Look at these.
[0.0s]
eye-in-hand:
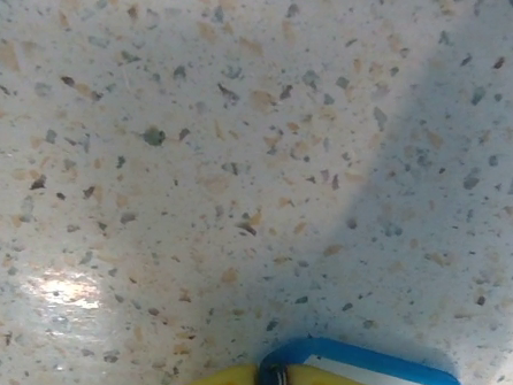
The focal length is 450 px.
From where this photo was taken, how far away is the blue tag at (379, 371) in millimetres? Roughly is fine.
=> 94
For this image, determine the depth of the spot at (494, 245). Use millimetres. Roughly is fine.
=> 93
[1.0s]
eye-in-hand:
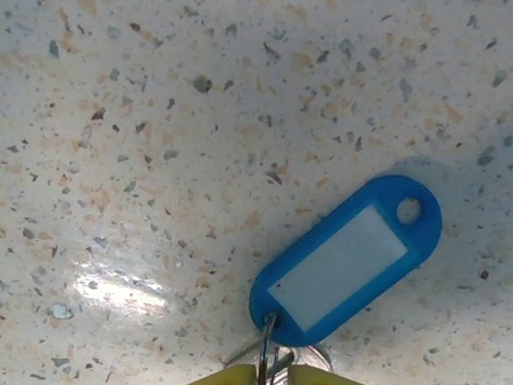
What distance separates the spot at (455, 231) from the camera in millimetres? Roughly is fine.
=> 100
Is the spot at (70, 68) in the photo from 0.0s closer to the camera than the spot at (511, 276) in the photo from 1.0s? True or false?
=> true
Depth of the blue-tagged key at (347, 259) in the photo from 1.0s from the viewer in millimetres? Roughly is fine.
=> 101
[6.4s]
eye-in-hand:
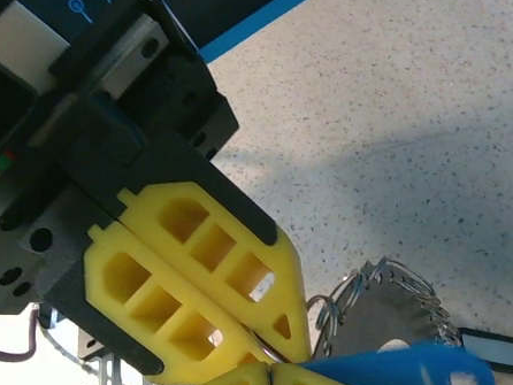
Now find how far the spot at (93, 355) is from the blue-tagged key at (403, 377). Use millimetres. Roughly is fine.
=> 335
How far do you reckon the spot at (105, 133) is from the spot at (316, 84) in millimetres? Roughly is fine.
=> 356
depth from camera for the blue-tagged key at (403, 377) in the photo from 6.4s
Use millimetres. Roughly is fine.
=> 91
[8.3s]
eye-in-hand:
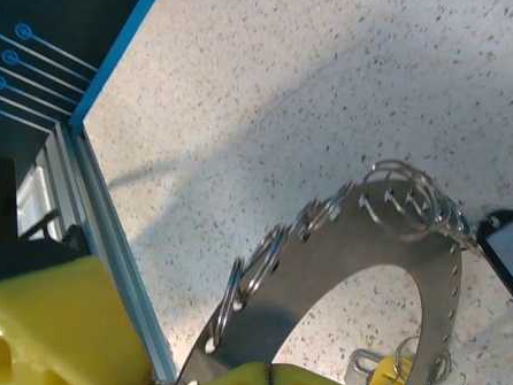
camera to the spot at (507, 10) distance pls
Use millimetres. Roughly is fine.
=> 223
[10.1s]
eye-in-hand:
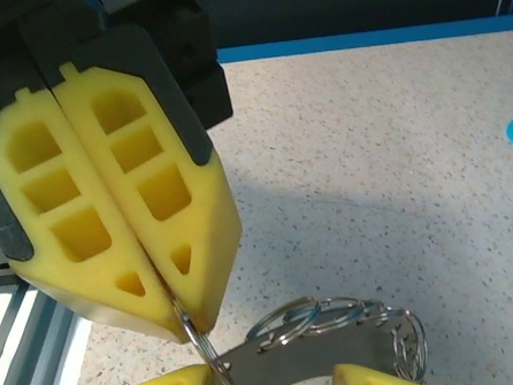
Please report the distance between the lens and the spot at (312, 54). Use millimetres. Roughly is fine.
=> 581
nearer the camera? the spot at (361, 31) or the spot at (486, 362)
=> spot at (486, 362)
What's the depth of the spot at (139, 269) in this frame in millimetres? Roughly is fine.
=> 97
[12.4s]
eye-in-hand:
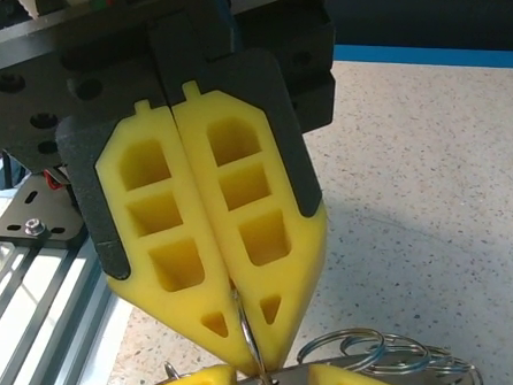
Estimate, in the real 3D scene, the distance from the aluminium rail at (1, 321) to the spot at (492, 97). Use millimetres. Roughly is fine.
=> 527
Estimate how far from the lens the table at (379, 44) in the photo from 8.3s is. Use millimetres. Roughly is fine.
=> 273
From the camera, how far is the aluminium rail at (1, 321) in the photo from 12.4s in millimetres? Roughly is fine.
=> 293
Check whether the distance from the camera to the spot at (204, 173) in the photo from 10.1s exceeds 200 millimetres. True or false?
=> false
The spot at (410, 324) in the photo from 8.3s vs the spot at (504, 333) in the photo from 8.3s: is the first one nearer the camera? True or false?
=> false
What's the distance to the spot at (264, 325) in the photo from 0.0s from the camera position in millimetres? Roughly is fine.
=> 93
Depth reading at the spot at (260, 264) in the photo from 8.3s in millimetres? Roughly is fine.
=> 117
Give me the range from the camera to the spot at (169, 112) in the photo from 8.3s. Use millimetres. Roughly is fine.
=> 425
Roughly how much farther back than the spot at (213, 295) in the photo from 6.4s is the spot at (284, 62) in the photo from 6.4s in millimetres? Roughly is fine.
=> 385
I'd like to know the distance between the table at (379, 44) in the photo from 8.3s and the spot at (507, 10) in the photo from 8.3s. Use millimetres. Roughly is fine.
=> 70
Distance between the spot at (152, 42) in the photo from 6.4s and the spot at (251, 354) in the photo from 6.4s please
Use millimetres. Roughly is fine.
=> 91
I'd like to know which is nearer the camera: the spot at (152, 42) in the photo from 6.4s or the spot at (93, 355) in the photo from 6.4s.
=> spot at (152, 42) in the photo from 6.4s
